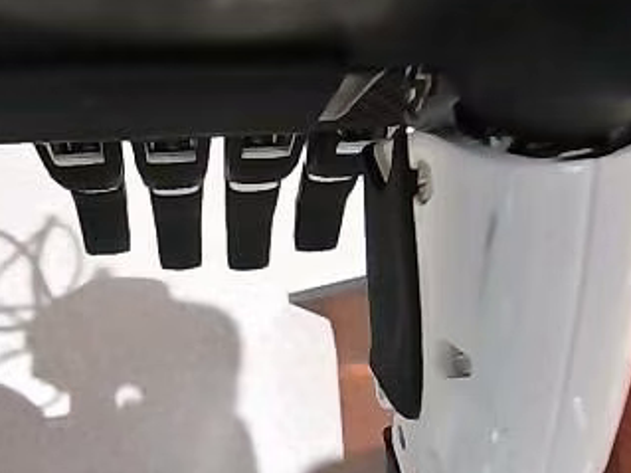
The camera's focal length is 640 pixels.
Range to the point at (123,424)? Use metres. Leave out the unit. 0.515
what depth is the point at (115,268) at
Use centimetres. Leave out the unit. 56.1
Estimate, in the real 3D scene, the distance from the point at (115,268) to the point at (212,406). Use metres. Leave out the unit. 0.153
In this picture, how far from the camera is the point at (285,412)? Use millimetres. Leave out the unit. 572
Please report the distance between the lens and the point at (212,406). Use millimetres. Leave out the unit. 549
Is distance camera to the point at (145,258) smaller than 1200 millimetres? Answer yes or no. yes
